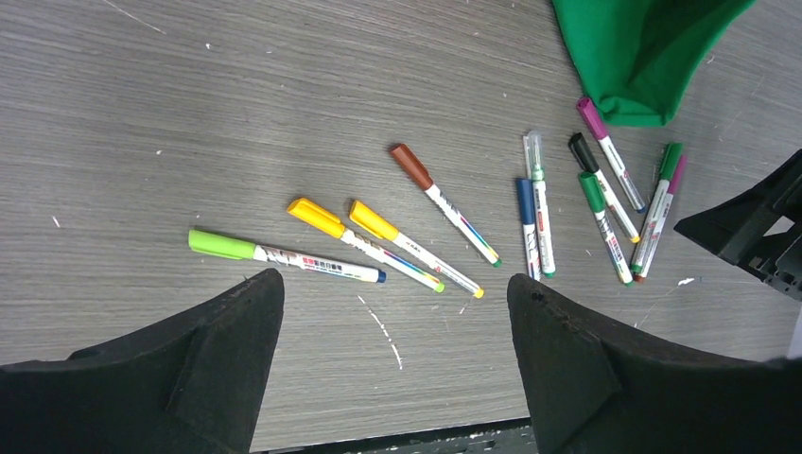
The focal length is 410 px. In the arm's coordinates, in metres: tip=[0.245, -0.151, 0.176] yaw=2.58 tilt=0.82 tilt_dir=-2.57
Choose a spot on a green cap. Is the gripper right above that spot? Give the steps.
Green cap: pixel (207, 243)
Going straight down, the gripper lands at: (307, 226)
Gap right in the picture ≈ -0.065 m
Gap up in the picture ≈ -0.007 m
Picture right, in the arm's axes = (cos(yaw), sin(yaw)) = (cos(2.58), sin(2.58)) = (-0.846, 0.533)
Picture up, in the arm's axes = (-sin(yaw), cos(yaw)) = (-0.533, -0.846)
Move = gap right × picture right + gap up × picture up = -0.065 × (-0.846, 0.533) + (-0.007) × (-0.533, -0.846) = (0.059, -0.029) m
New position = tip + move = (0.245, -0.151) + (0.059, -0.029) = (0.304, -0.180) m
Distance to move = √(0.059² + (-0.029)²) = 0.066 m
Lined up (within 0.02 m)? 0.066 ≥ 0.02, so no
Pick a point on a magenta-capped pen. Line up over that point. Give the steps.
Magenta-capped pen: pixel (585, 108)
Going straight down, the gripper lands at: (307, 226)
Gap right in the picture ≈ 0.247 m
Gap up in the picture ≈ 0.094 m
Picture right, in the arm's axes = (cos(yaw), sin(yaw)) = (cos(2.58), sin(2.58)) = (-0.846, 0.533)
Picture up, in the arm's axes = (-sin(yaw), cos(yaw)) = (-0.533, -0.846)
Move = gap right × picture right + gap up × picture up = 0.247 × (-0.846, 0.533) + 0.094 × (-0.533, -0.846) = (-0.259, 0.052) m
New position = tip + move = (0.245, -0.151) + (-0.259, 0.052) = (-0.014, -0.099) m
Distance to move = √((-0.259)² + 0.052²) = 0.264 m
Lined up already (within 0.02 m)? 0.264 ≥ 0.02, so no
